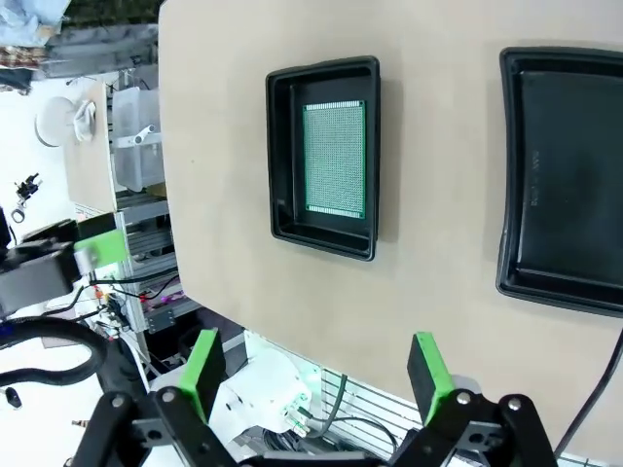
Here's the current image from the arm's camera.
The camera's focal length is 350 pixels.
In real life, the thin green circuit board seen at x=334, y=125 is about 120 millimeters long.
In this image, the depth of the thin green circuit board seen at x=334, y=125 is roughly 348 millimeters.
